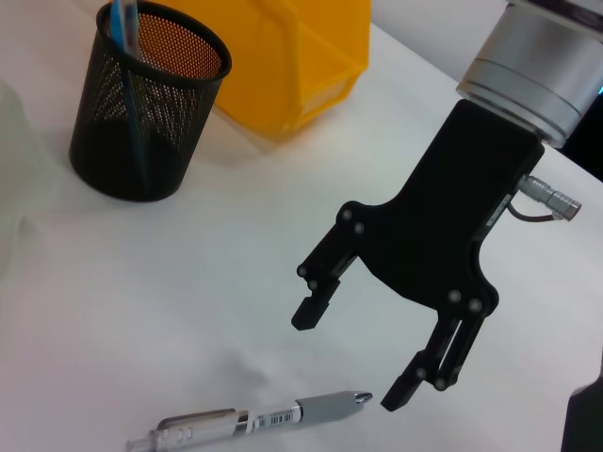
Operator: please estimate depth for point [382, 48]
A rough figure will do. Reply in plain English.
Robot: Roughly 0.78 meters.
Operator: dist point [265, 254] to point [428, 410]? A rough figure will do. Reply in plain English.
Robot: Looks like 0.15 meters.
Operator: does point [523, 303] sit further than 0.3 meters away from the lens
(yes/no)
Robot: yes
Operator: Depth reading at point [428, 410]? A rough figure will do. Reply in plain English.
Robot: 0.37 meters or so.
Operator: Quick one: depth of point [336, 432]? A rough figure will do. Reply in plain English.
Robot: About 0.33 meters.
